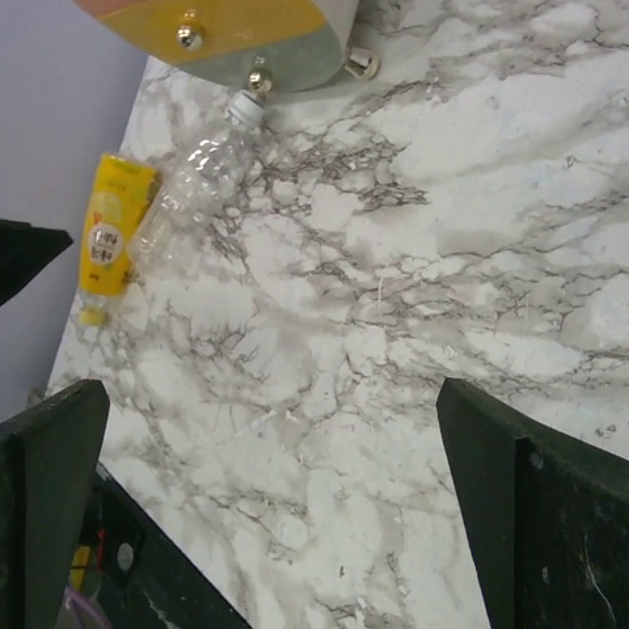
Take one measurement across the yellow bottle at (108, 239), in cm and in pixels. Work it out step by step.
Actual span ≈ 22.3 cm
Edge pixels: (83, 324), (132, 162)
Span in pixels = √((132 − 83)² + (324 − 162)²) = 169 px
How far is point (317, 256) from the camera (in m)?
0.501
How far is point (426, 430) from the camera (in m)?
0.397
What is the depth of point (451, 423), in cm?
13.8
